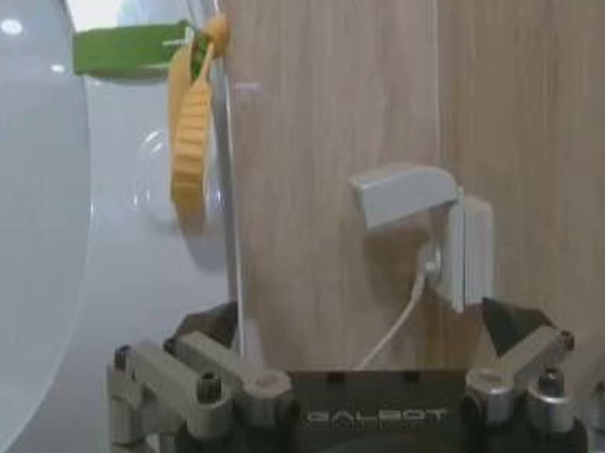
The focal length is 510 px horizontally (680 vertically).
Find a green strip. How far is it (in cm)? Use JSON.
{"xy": [126, 46], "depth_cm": 31.6}
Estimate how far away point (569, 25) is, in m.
0.45
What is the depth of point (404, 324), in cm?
66.2
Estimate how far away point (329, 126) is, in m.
0.66
